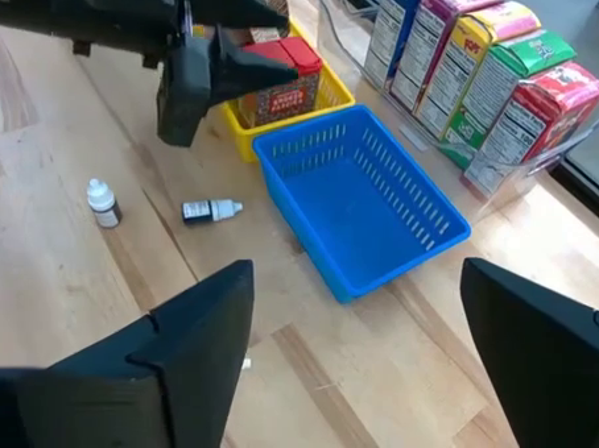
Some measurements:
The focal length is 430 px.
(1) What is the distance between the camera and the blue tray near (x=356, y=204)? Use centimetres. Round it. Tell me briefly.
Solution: About 39cm.
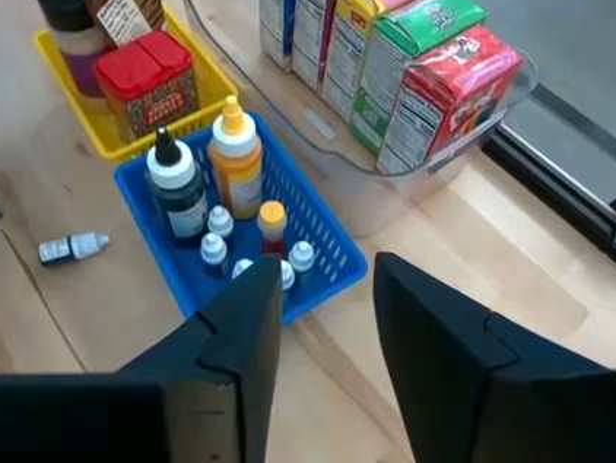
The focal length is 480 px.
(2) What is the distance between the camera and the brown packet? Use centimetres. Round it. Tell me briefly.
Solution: About 36cm.
